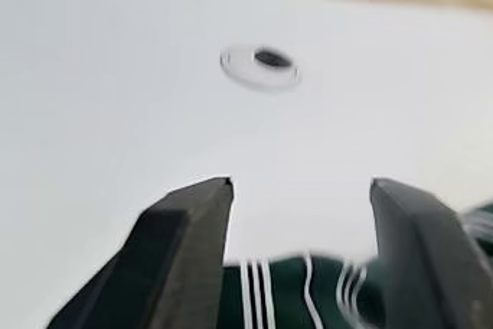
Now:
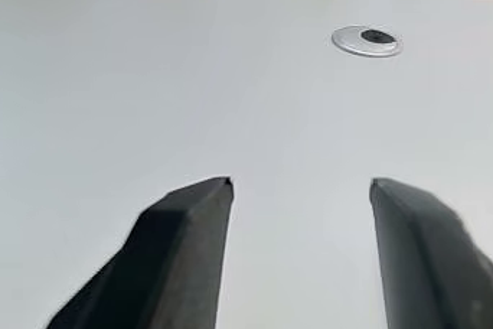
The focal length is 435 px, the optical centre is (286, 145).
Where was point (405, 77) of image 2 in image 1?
[305, 115]
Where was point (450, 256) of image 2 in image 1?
on the gripper
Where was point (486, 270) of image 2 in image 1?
on the gripper
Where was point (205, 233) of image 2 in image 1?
on the gripper
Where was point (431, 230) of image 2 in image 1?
on the gripper
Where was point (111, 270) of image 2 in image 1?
on the gripper
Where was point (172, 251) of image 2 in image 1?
on the gripper
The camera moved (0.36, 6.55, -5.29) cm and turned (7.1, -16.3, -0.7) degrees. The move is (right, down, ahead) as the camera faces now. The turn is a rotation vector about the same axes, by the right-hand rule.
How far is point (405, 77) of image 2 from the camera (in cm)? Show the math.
Same point in image 1: (305, 115)
Lens distortion: small
With the camera's turn undone = (305, 115) rotated by (-7.1, 16.3, 0.7) degrees = (434, 170)
Parallax in y = 170 - 77 = 93 px
Pixels from centre = 170 - 145 = 25 px
Depth = (focal length · move down - pixels from centre · move ahead) / parallax = (435 · 6.55 - 25 · (-5.29)) / 93 = (2849.25 - (-132.25)) / 93 = 2981.5 / 93 = 32.1 cm
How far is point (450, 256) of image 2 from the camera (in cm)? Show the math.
Same point in image 1: it moves with the camera, so can't triangulate
Estimated depth ≈ 6.6 cm
